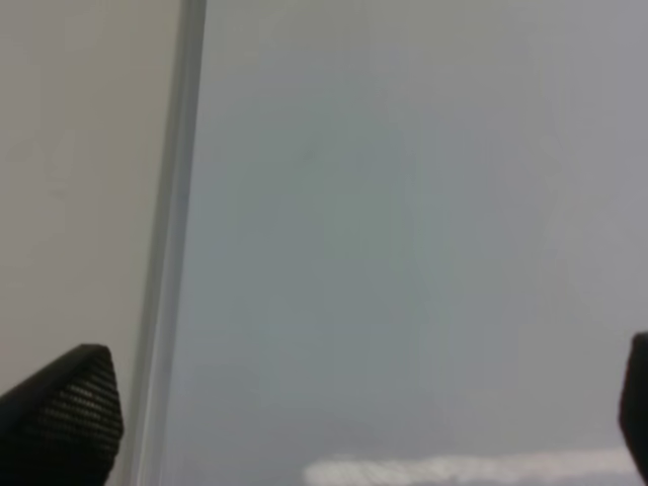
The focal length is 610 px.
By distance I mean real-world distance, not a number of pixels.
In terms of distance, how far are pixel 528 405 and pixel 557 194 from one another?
14.8cm

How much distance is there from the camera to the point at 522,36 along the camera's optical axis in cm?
49.4

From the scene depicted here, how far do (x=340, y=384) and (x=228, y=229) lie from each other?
13.6 centimetres

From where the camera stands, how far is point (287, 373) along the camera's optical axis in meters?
0.393

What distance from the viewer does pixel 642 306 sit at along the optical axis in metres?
0.395

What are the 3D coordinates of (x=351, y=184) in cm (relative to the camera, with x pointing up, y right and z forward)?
(4.0, 2.1, 44.6)

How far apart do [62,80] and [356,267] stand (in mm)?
234

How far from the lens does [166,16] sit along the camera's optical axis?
530mm

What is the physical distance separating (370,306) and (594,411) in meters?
0.148

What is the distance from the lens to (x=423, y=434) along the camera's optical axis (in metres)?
0.372

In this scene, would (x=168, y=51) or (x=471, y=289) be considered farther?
(x=168, y=51)

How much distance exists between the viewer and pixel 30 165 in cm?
38.2

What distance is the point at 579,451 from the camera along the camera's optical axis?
1.190 feet

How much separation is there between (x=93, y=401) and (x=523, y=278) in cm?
34.2

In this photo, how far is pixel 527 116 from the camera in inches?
18.12

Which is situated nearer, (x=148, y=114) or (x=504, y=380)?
(x=504, y=380)

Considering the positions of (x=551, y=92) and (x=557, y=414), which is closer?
(x=557, y=414)

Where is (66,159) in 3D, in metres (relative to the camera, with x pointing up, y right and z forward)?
(0.052, -0.168, 0.406)

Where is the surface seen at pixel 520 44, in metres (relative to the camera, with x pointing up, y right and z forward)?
(0.154, 0.156, 0.490)

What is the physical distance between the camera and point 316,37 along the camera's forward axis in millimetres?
508

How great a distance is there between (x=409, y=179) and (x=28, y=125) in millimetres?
252
